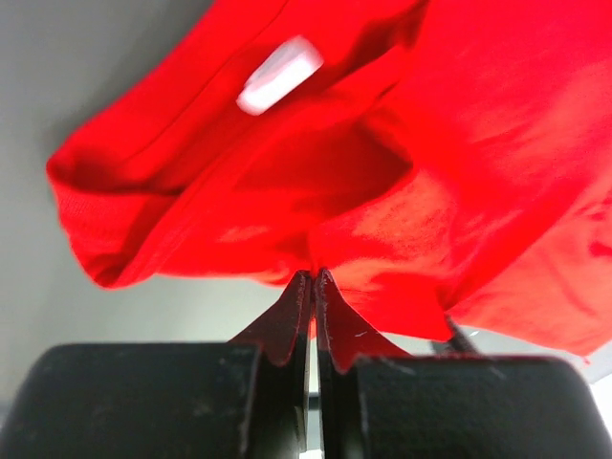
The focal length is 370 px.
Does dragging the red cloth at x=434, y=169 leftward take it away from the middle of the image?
no
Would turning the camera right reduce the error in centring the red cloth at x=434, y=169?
yes
